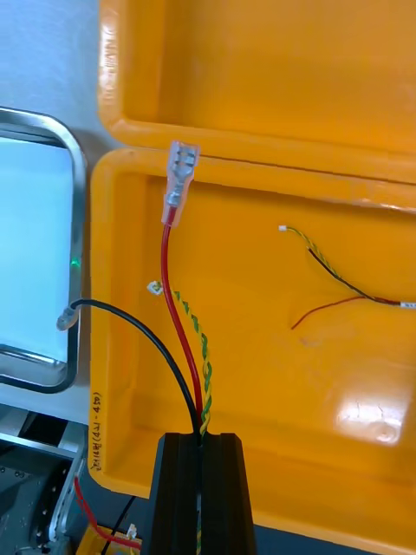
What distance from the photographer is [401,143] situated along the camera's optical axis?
9.82 inches

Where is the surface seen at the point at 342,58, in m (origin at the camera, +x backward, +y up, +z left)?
(-0.237, 0.154, -0.100)

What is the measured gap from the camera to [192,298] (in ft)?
1.030

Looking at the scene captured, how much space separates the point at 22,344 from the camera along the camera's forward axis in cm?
36.1

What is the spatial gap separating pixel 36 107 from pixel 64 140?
0.056 metres

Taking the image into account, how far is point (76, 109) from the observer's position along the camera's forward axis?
0.276 m

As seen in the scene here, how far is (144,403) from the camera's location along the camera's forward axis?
14.24 inches

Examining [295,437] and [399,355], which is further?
[295,437]

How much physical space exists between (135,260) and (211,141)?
0.132m

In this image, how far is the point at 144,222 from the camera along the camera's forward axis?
29.6 centimetres

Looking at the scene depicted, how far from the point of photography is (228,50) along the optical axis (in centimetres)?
24.6

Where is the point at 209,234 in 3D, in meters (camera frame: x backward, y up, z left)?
(-0.292, 0.036, -0.007)

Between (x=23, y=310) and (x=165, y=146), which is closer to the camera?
(x=165, y=146)

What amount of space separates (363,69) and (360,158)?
87 millimetres

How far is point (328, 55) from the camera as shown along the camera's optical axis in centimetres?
23.8

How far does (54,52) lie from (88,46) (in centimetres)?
2.9

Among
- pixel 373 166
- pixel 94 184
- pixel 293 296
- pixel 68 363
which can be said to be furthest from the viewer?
pixel 68 363

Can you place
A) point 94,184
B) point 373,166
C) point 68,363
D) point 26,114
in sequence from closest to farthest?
point 373,166 → point 94,184 → point 26,114 → point 68,363

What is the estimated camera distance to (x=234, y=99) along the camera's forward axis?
0.256 meters

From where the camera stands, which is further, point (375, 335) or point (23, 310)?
point (23, 310)

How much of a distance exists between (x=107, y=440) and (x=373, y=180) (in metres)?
0.294

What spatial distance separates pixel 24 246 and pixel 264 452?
0.319 metres

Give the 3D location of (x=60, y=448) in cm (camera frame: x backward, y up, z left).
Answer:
(-65.2, -33.0, 27.0)
